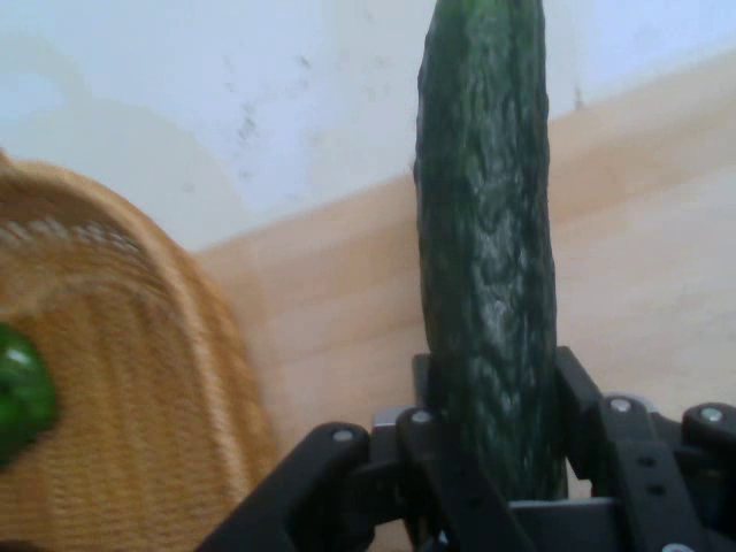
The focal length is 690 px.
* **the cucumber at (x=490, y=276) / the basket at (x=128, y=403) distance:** 10.6 in.
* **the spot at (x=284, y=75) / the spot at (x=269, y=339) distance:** 5.5 in.
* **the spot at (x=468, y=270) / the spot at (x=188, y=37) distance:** 11.7 in.
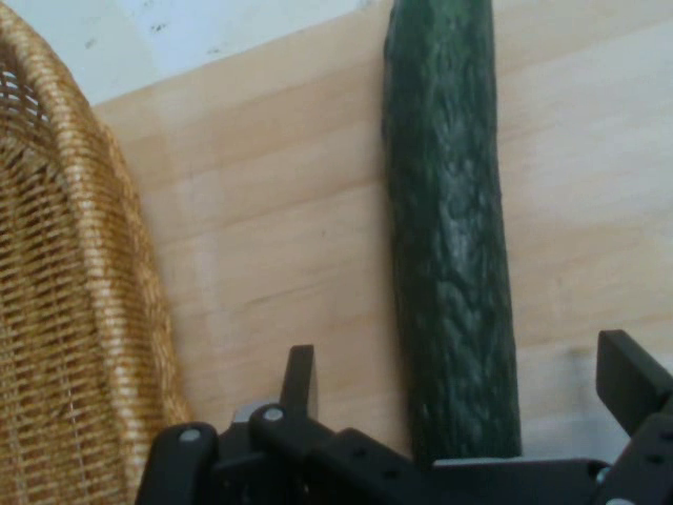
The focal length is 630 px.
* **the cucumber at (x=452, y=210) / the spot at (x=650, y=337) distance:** 3.1 in.
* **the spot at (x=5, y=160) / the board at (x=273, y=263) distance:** 5.1 in.
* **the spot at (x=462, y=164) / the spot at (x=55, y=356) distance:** 6.9 in.
